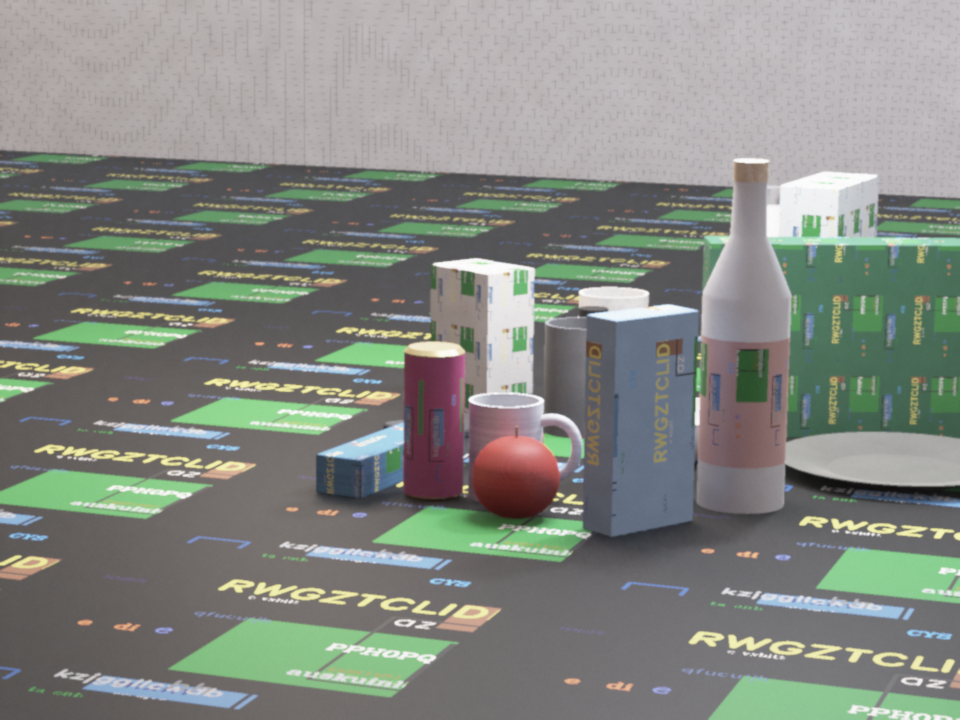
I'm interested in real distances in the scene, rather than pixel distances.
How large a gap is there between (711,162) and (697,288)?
1.331m

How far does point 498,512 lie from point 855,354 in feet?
1.665

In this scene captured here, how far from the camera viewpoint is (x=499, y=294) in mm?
2478

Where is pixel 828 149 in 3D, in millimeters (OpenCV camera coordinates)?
(656, -396, 4589)

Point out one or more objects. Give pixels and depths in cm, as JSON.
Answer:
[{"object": "bottle", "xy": [744, 361], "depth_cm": 207.8}, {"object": "box", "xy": [486, 322], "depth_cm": 247.4}]

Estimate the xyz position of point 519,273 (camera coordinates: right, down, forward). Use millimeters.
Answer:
(40, -88, 2492)

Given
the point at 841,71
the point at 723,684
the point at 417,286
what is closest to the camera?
the point at 723,684

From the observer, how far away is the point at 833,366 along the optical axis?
7.864 ft

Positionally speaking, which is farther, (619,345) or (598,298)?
(598,298)

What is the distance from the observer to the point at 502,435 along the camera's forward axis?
2.111 meters

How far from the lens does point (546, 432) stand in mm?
2415

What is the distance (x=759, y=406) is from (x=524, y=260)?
156.2cm

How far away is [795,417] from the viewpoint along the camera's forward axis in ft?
7.891

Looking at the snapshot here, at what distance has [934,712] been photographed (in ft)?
5.186

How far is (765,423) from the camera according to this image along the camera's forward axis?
209.1 cm

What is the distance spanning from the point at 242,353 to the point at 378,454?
0.708 m

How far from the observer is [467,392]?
250.7 cm

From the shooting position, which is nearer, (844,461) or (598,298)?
(844,461)
